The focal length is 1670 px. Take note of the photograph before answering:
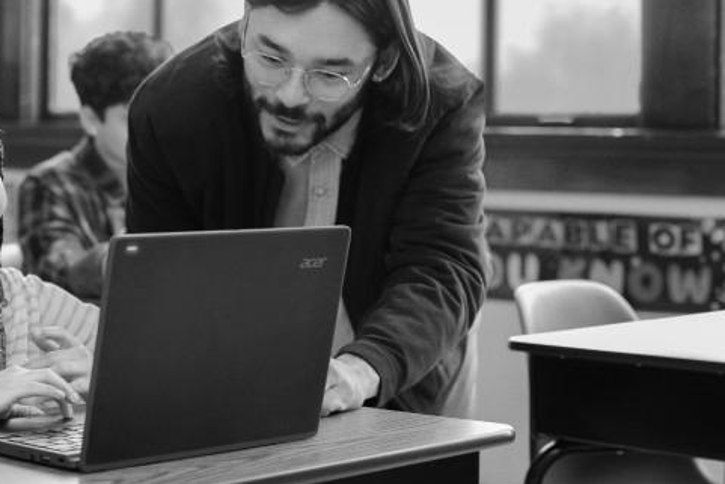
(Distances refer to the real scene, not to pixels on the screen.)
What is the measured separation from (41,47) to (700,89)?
2.65 metres

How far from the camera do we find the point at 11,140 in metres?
5.76

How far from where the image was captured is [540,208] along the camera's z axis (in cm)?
439

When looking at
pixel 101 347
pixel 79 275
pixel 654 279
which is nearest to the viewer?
pixel 101 347

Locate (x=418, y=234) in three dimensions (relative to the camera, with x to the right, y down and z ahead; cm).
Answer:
(7, -1, 224)

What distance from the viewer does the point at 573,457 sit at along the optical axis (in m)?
2.98

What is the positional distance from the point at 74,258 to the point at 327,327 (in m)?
1.99

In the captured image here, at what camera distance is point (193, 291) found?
1.51 metres

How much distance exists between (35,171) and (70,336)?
1.92m

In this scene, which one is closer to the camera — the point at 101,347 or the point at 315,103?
the point at 101,347

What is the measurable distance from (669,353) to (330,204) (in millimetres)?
563

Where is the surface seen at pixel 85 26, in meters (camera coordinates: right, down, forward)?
(-0.96, -0.75, 5.77)

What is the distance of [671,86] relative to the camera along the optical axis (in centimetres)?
419

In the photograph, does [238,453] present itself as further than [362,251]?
No

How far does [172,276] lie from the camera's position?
1486mm

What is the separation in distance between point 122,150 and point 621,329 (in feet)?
4.63

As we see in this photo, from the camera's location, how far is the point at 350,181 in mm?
2276

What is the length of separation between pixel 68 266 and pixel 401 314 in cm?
160

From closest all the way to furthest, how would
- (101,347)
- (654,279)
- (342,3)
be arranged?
(101,347), (342,3), (654,279)

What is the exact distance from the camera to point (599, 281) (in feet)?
14.0

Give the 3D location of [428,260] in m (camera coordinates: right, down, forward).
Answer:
(0.09, 0.02, 2.22)

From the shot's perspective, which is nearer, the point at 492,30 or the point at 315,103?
the point at 315,103

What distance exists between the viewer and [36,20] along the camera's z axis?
5.88m
